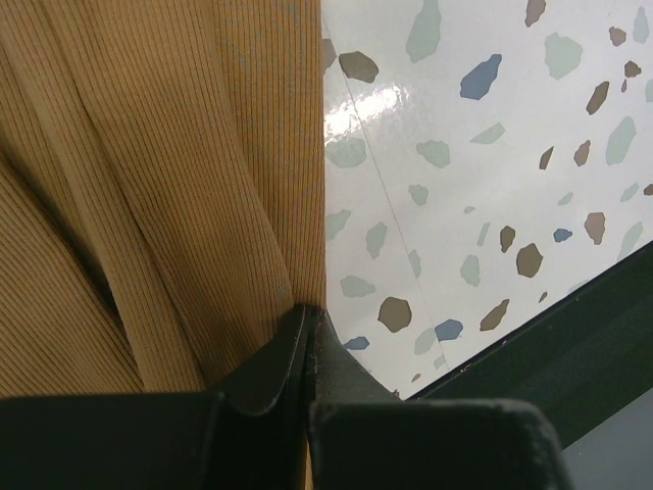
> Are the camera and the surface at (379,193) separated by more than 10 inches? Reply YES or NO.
NO
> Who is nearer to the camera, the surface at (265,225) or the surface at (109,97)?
surface at (109,97)
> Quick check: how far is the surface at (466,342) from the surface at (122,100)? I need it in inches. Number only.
6.7
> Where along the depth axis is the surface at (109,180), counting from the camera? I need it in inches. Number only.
4.4
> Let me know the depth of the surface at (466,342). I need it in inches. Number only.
7.5
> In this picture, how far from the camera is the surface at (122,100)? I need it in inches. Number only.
4.2
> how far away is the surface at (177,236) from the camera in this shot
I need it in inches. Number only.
4.9
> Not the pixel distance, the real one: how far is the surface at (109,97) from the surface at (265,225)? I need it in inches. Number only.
2.2
